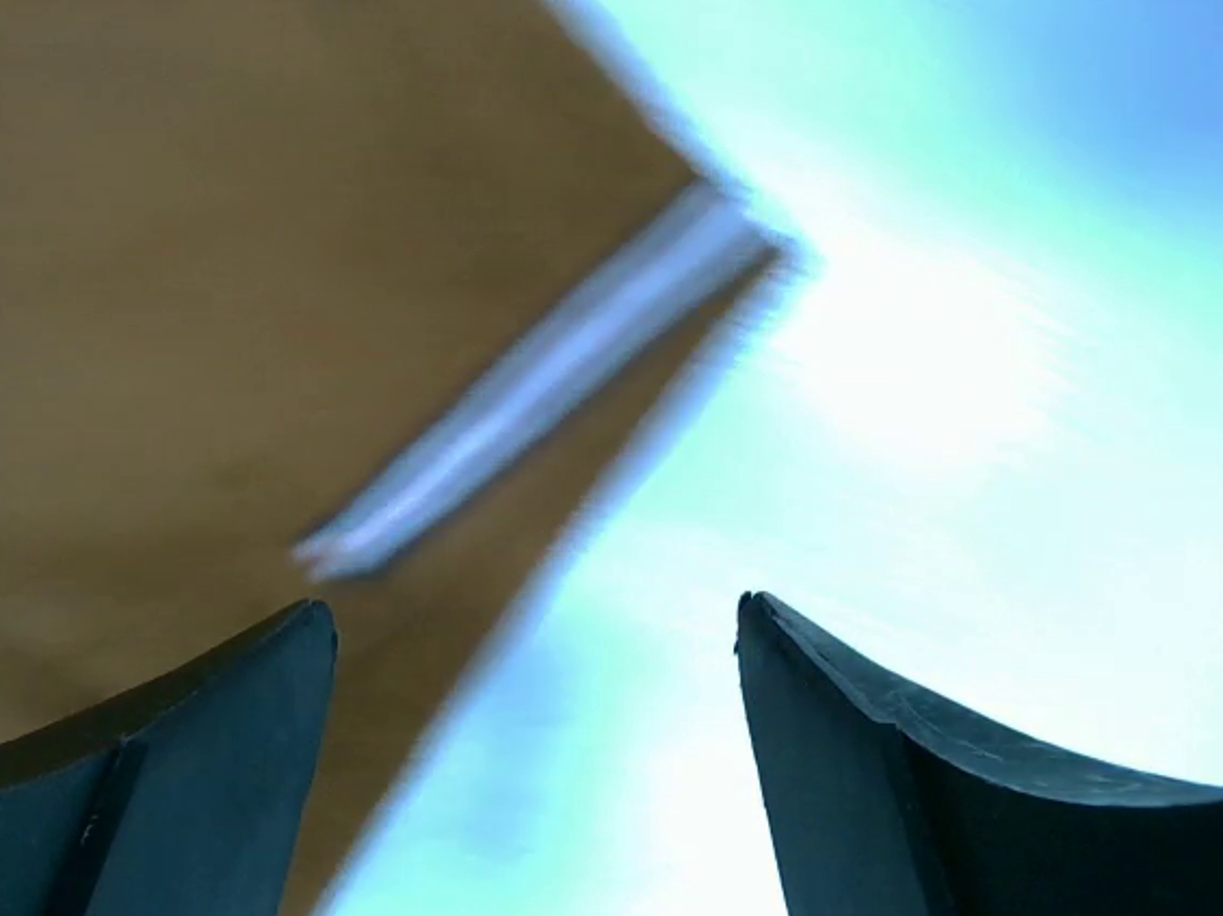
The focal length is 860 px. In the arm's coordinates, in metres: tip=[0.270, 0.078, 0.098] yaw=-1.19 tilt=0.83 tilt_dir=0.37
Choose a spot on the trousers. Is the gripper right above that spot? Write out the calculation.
Trousers: at (150, 260)
Spot straight below the gripper: (541, 567)
Offset right in the picture ≈ -0.094 m
Offset up in the picture ≈ 0.077 m
Picture right, in the arm's axes = (cos(yaw), sin(yaw)) = (cos(-1.19), sin(-1.19)) = (0.372, -0.928)
Picture up, in the arm's axes = (-sin(yaw), cos(yaw)) = (0.928, 0.372)
Move = offset right × picture right + offset up × picture up = -0.094 × (0.372, -0.928) + 0.077 × (0.928, 0.372) = (0.036, 0.116) m
Goal = tip + move = (0.270, 0.078) + (0.036, 0.116) = (0.306, 0.194) m
Distance to move = √(0.036² + 0.116²) = 0.121 m
Lined up (within 0.02 m)? 0.121 ≥ 0.02, so no
